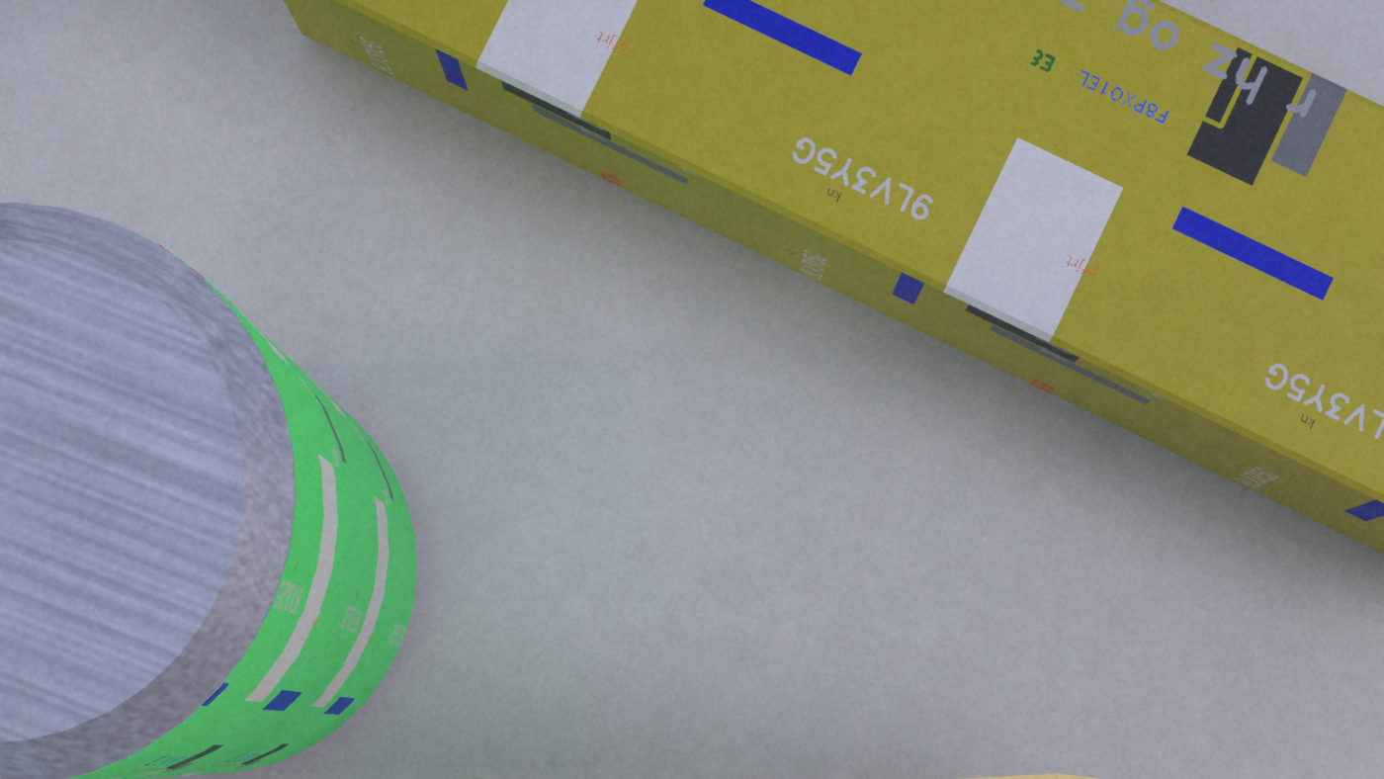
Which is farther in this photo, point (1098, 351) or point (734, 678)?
point (734, 678)

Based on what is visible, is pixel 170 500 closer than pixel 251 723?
Yes

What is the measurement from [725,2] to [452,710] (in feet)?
0.328

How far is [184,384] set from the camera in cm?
28.0

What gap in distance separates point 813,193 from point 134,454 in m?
0.122

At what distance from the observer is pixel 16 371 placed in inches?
11.01

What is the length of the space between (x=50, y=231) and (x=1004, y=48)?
0.457 ft

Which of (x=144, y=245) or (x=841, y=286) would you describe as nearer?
(x=144, y=245)

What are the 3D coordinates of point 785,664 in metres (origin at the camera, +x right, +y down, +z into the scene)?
(0.012, 0.036, 0.410)

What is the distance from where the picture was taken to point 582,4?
0.381 meters

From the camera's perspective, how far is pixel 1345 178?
1.241 ft

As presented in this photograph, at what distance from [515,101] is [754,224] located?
3.4 cm

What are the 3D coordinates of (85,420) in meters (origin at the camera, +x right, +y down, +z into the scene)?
(-0.054, 0.003, 0.279)

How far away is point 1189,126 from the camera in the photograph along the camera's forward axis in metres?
0.379

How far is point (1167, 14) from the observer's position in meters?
0.380

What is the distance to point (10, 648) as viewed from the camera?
277 millimetres

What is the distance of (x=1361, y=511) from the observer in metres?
0.388
